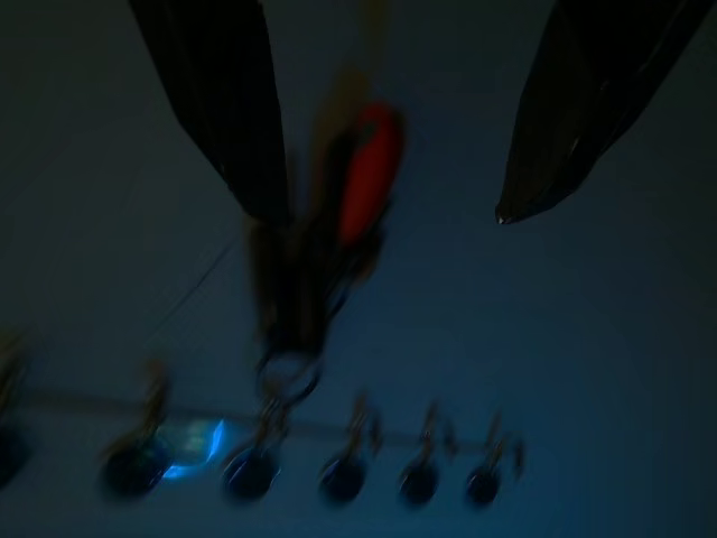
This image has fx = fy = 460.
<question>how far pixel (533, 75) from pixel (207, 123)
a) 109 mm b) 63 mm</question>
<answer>b</answer>
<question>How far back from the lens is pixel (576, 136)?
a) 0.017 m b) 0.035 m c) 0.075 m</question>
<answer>c</answer>
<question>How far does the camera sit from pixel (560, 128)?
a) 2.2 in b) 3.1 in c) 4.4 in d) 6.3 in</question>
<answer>b</answer>
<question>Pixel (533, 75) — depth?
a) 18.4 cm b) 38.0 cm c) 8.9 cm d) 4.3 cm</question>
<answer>c</answer>
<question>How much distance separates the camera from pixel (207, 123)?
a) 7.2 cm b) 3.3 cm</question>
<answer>a</answer>
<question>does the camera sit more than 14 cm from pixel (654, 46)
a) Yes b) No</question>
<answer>b</answer>
